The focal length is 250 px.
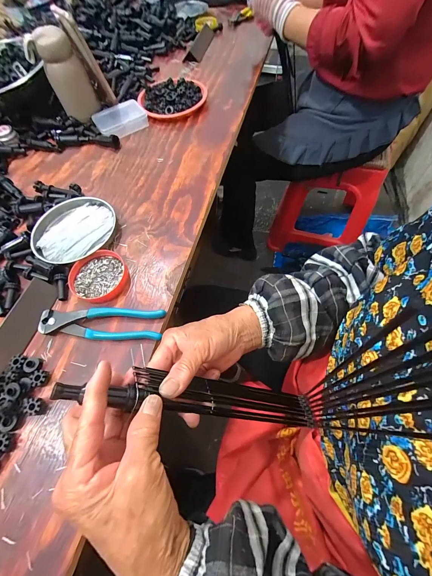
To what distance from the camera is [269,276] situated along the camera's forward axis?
309 mm

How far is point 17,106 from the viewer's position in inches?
20.77

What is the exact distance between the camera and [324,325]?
1.001 ft

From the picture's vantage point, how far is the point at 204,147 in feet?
1.645

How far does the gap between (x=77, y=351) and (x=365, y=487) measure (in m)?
0.329

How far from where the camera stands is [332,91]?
0.658 m

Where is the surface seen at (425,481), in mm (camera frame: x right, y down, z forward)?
(127, 117, 150)

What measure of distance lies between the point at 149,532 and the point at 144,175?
494mm

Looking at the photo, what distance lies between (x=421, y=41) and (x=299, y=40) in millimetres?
244

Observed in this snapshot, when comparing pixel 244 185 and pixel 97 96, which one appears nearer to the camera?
pixel 97 96

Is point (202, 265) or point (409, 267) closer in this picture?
point (409, 267)

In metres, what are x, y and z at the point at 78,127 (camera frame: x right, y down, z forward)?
(-0.300, -0.350, 0.538)

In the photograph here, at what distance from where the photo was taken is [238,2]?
2.628ft

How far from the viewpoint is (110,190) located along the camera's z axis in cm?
46.1

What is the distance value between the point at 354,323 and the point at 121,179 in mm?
458

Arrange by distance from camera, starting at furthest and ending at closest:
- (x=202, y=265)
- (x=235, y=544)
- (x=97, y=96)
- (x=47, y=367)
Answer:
1. (x=202, y=265)
2. (x=97, y=96)
3. (x=47, y=367)
4. (x=235, y=544)

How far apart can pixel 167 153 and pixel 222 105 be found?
7.81 inches

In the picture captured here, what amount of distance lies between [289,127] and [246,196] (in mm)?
261

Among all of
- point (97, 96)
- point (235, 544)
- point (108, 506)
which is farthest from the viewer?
point (97, 96)

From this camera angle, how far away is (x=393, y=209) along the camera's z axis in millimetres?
1310

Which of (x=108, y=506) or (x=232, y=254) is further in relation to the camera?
(x=232, y=254)

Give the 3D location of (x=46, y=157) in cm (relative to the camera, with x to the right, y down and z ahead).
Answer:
(-35.6, -27.4, 51.8)

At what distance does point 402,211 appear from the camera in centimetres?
133.3
